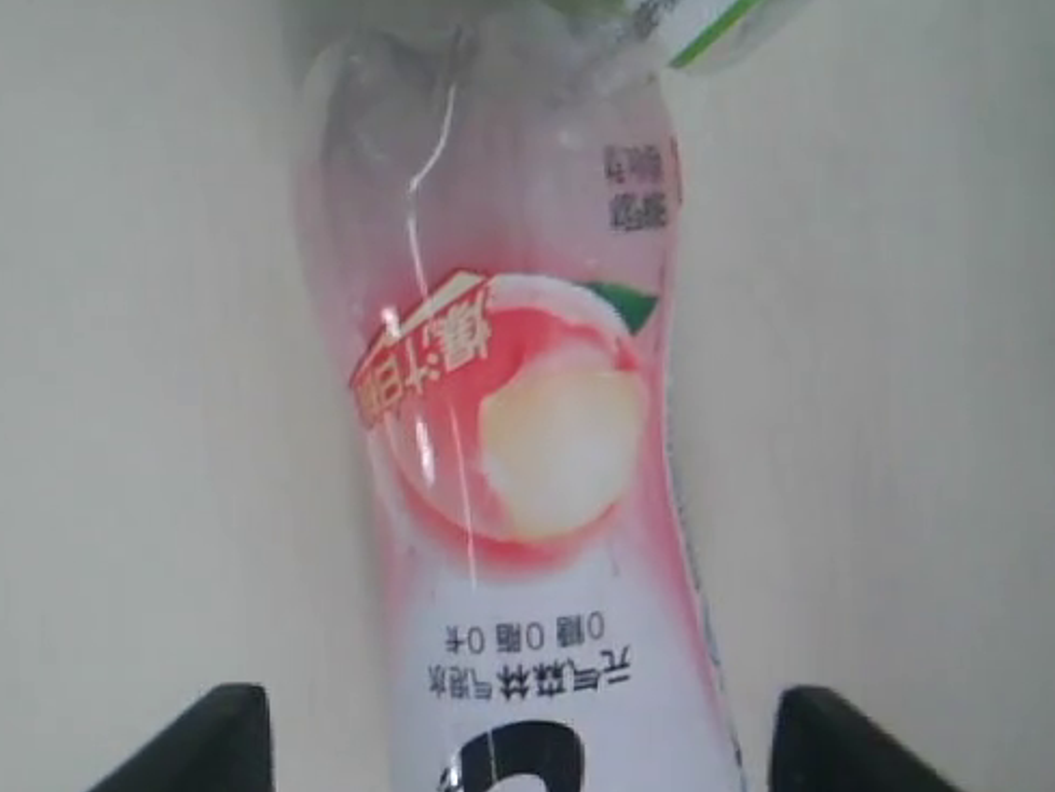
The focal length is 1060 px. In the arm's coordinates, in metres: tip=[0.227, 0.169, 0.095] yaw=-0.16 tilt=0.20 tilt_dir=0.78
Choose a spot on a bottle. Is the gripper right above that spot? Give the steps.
Bottle: pixel (490, 206)
Spot straight below the gripper: (472, 600)
Offset right in the picture ≈ 0.002 m
Offset up in the picture ≈ 0.062 m
Picture right, in the arm's axes = (cos(yaw), sin(yaw)) = (cos(-0.16), sin(-0.16)) = (0.987, -0.159)
Picture up, in the arm's axes = (-sin(yaw), cos(yaw)) = (0.159, 0.987)
Move = offset right × picture right + offset up × picture up = 0.002 × (0.987, -0.159) + 0.062 × (0.159, 0.987) = (0.012, 0.061) m
Goal = tip + move = (0.227, 0.169) + (0.012, 0.061) = (0.239, 0.230) m
Distance to move = √(0.012² + 0.061²) = 0.062 m
Lined up (within 0.02 m)? 0.062 ≥ 0.02, so no
